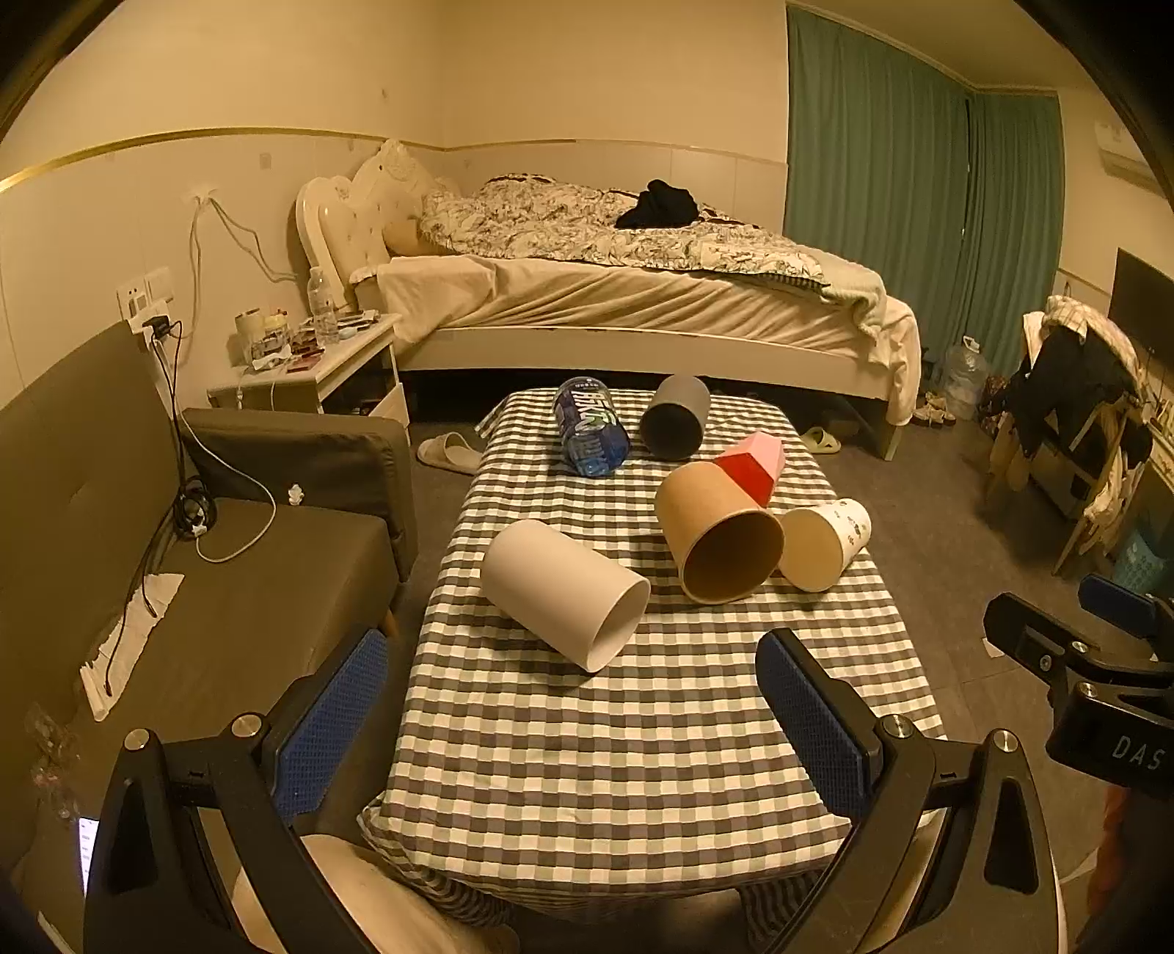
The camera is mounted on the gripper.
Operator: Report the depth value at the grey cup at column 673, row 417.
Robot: ~46.7 centimetres
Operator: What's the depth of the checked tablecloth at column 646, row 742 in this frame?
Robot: ~24.7 centimetres
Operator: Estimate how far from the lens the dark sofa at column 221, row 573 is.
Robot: ~58.7 centimetres
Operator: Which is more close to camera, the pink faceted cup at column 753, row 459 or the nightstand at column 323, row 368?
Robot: the pink faceted cup
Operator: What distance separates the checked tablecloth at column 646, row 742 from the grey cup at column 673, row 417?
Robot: ~33.0 centimetres
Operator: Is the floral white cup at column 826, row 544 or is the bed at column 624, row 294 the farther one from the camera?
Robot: the bed
